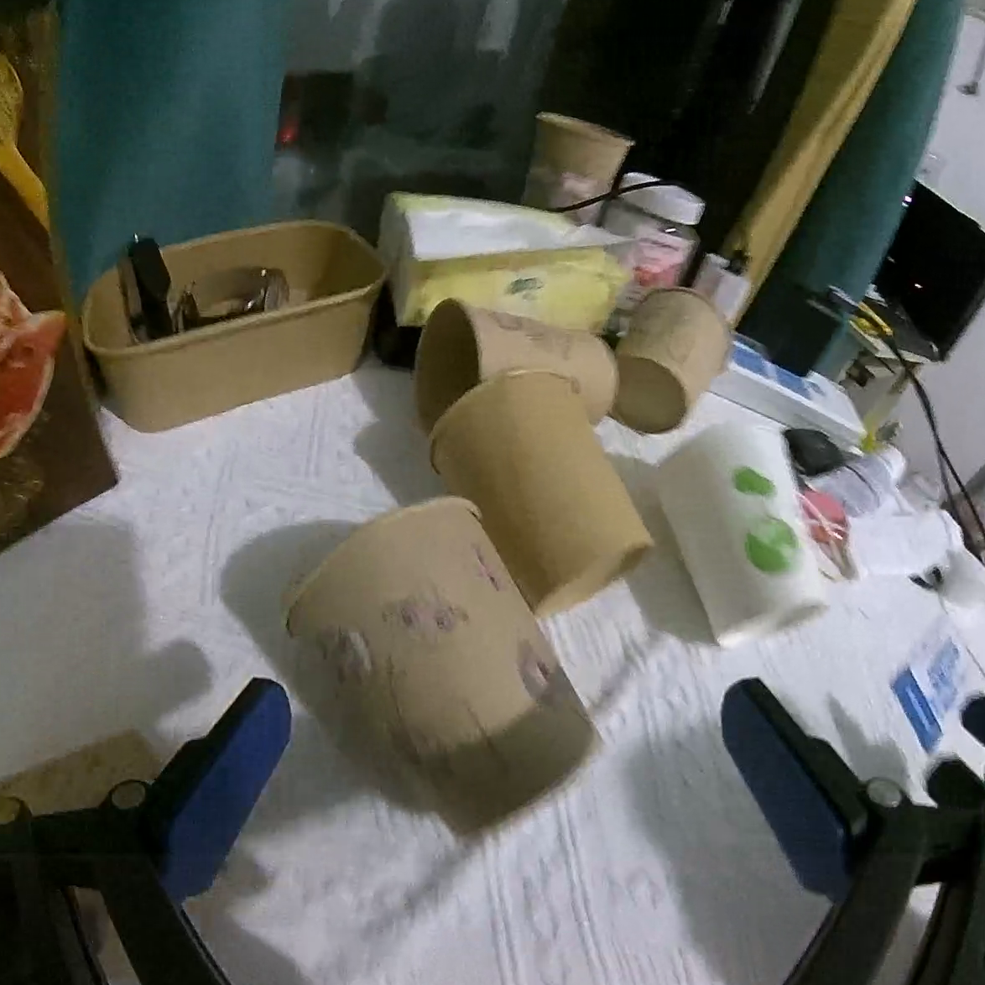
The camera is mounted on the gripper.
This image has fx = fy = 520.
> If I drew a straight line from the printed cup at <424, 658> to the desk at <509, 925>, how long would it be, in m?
0.100 meters
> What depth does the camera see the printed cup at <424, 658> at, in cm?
12.3 centimeters
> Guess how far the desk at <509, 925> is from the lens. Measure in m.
0.133 meters
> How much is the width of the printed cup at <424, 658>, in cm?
5.9 centimeters
